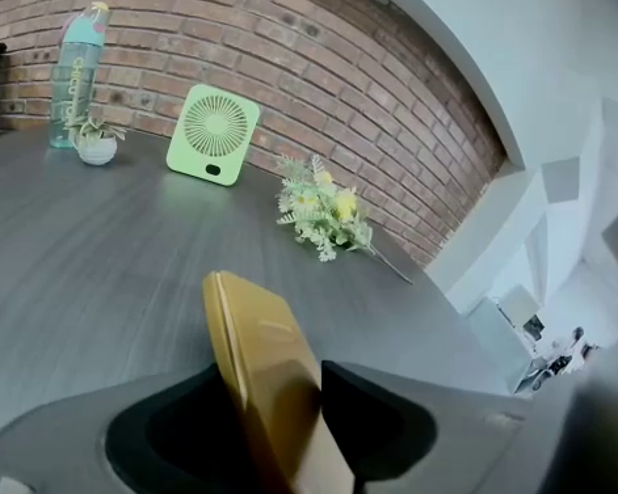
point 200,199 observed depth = 256 mm
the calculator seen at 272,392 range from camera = 68 mm
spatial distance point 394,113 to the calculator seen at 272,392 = 796 mm
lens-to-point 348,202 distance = 340 mm
